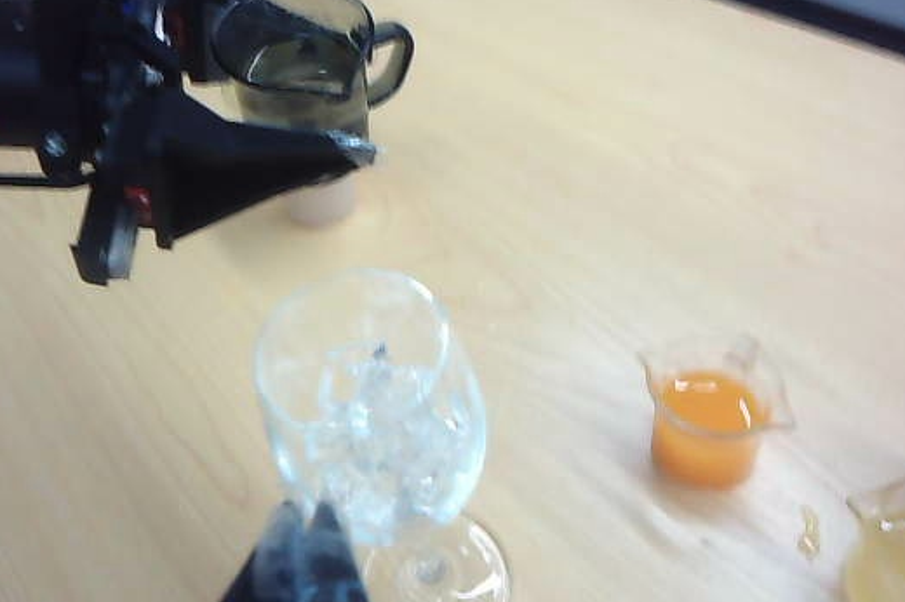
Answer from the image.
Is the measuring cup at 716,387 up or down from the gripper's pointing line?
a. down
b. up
a
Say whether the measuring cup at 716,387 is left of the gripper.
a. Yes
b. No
b
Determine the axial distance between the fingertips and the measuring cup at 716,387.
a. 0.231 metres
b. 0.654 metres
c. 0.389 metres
a
